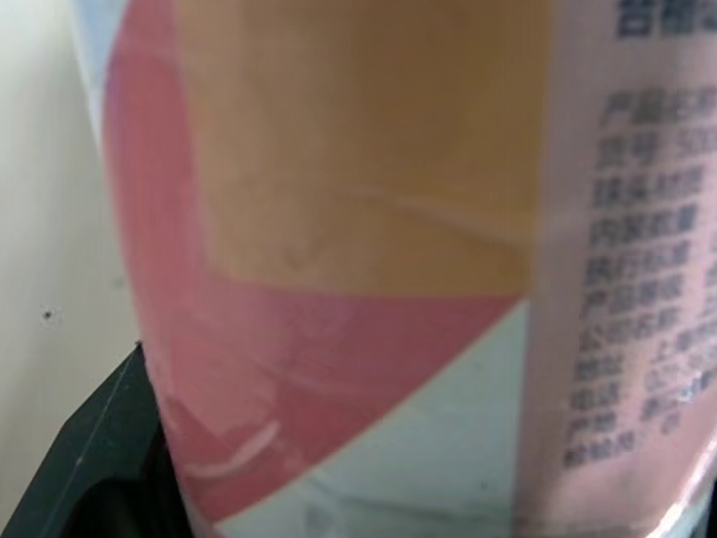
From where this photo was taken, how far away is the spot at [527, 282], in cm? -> about 5.2 centimetres
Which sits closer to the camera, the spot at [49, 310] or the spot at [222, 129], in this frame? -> the spot at [222, 129]
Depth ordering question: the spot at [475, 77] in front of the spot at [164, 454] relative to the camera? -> yes
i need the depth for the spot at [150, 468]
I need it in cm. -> about 6.5 centimetres
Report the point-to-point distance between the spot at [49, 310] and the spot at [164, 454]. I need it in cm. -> about 10.6 centimetres
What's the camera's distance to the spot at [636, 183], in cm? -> about 5.1 centimetres
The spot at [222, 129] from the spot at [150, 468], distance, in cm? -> about 3.7 centimetres
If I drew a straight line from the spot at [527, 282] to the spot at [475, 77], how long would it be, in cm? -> about 1.8 centimetres
